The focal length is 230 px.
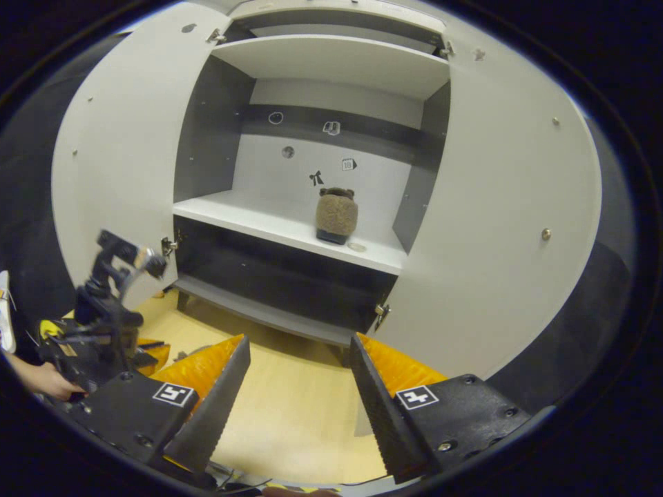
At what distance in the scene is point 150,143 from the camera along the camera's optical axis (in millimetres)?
238

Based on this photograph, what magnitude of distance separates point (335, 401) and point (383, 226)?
1.618ft

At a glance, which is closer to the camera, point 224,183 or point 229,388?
point 229,388

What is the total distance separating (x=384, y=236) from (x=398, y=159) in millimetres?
247

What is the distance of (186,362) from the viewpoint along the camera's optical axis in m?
0.081

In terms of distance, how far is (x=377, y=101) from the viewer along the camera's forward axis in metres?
0.457

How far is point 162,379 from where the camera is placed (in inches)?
2.38

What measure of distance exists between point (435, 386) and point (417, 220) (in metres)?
0.365

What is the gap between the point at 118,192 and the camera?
0.687ft

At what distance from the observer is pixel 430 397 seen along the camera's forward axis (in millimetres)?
59

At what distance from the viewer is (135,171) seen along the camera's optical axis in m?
0.231

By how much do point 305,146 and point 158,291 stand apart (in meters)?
0.551

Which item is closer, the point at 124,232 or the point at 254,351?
the point at 124,232

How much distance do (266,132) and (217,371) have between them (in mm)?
636

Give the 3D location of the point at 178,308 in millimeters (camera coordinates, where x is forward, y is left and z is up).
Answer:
(481, 418, -189)

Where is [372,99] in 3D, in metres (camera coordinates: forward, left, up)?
(0.455, -0.129, 0.453)

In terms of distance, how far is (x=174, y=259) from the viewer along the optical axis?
398 mm

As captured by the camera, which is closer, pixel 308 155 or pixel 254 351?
pixel 254 351

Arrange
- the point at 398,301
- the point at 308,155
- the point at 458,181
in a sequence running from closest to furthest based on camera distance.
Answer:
1. the point at 458,181
2. the point at 398,301
3. the point at 308,155

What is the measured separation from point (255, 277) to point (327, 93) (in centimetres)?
60.3

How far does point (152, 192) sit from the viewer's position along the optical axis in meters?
0.288

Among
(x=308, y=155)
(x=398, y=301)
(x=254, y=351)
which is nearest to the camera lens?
(x=398, y=301)

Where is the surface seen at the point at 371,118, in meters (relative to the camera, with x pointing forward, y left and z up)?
(0.480, -0.118, 0.386)
